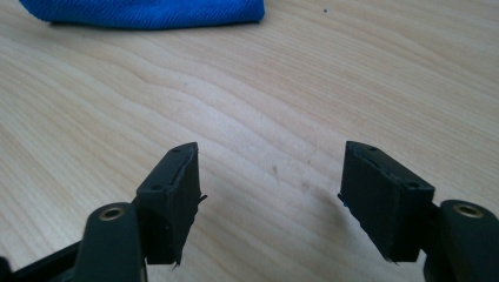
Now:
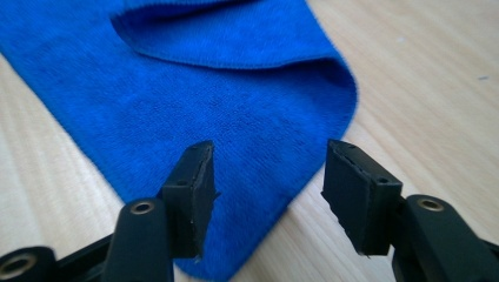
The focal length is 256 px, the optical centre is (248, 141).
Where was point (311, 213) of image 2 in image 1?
hidden
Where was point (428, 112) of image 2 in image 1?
[277, 53]
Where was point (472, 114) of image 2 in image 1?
[317, 43]
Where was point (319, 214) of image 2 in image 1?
hidden
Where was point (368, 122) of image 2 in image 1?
[219, 78]
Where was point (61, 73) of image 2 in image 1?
out of view
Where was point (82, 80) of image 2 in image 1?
out of view
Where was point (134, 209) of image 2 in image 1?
on the gripper
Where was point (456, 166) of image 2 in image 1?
[308, 89]
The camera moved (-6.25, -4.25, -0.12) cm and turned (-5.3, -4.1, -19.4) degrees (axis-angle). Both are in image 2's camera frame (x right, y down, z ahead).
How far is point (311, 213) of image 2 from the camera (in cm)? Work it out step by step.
Match in image 1: hidden, so can't triangulate
Depth ≈ 12.6 cm
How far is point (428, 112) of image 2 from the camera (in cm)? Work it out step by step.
Match in image 1: (277, 53)
Lens distortion: small
With the camera's turn undone = (277, 53) rotated by (5.3, 4.1, 19.4) degrees = (330, 43)
Disparity in x = 330 - 428 = -98 px
Pixels from centre = 330 - 248 = 82 px
Depth = (focal length · move right - pixels from centre · move ahead) / disparity = (256 · (-6.25) - 82 · (-0.12)) / (-98) = (-1600 - (-9.84)) / (-98) = -1590.16 / (-98) = 16.2 cm
